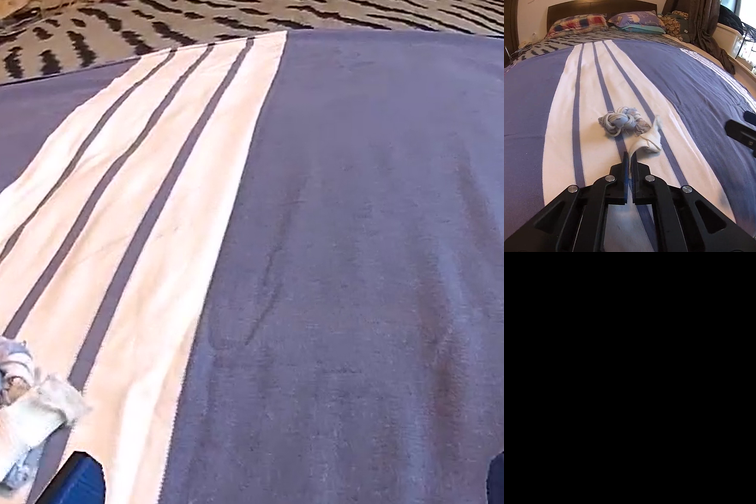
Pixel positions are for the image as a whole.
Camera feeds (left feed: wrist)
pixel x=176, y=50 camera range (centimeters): 69.1
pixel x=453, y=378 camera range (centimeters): 18.7
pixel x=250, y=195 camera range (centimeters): 32.1
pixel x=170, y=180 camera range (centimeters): 35.3
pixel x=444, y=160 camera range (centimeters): 33.8
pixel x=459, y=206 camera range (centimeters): 28.8
